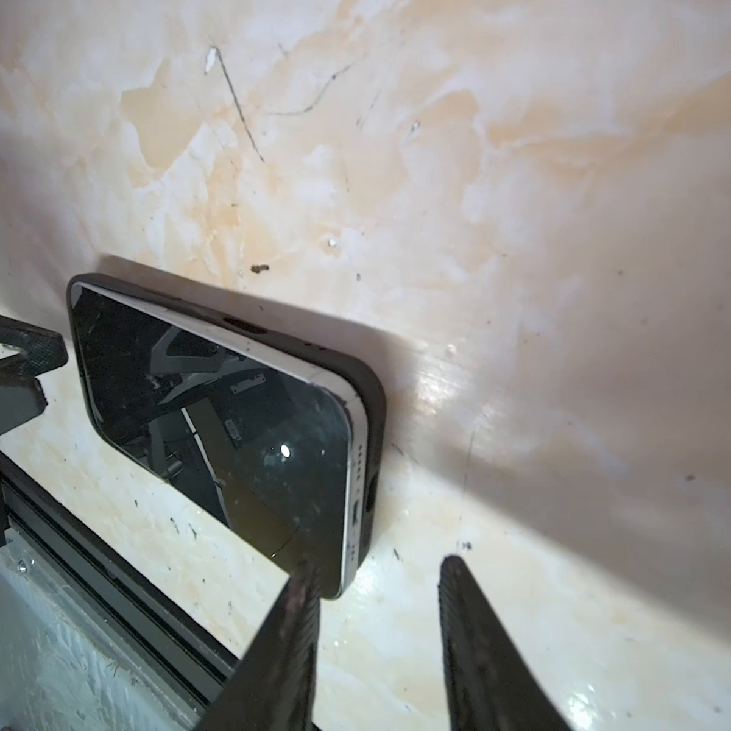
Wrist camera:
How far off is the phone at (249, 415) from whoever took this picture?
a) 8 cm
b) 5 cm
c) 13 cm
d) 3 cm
c
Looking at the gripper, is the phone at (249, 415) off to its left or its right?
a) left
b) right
a
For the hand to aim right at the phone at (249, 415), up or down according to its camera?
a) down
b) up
b
